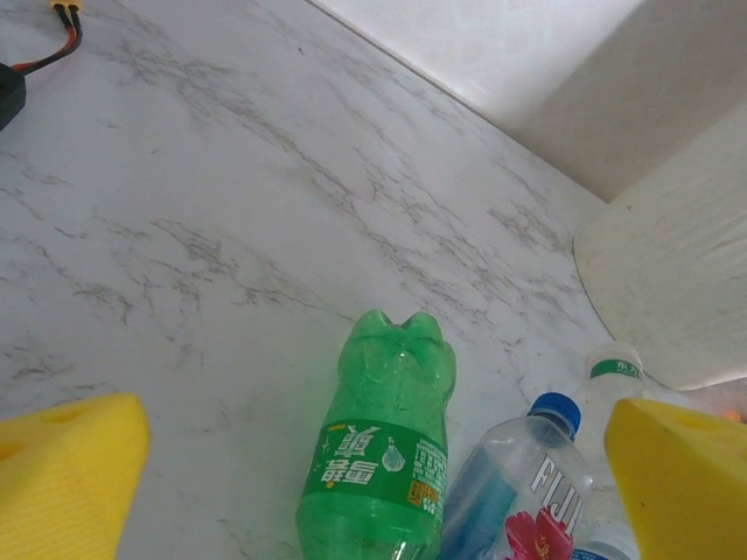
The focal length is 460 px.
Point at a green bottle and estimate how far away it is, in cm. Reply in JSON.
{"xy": [379, 467], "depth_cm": 17.8}
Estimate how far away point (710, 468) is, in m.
0.068
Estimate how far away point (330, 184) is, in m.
0.337
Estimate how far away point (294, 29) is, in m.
0.417
